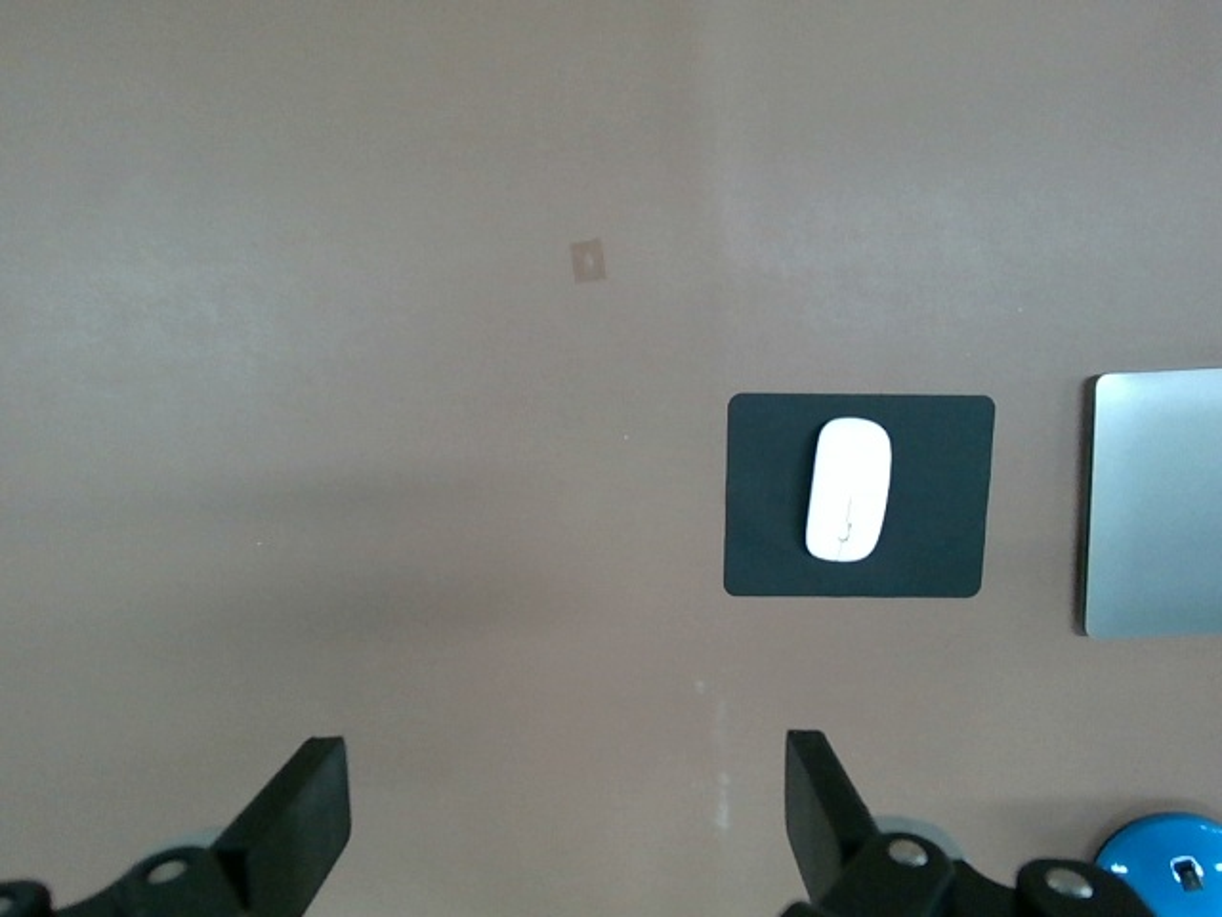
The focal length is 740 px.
**Question:** teleop here, will the mouse fit between the pads at 43 millimetres open?
[A] Yes
[B] No
**Answer:** [B]

**Question:** Measure longest side of the mouse.
[A] 33 millimetres
[B] 18 millimetres
[C] 61 millimetres
[D] 111 millimetres
**Answer:** [D]

**Question:** Distance of the mouse from the lens?
[A] 144 millimetres
[B] 286 millimetres
[C] 565 millimetres
**Answer:** [C]

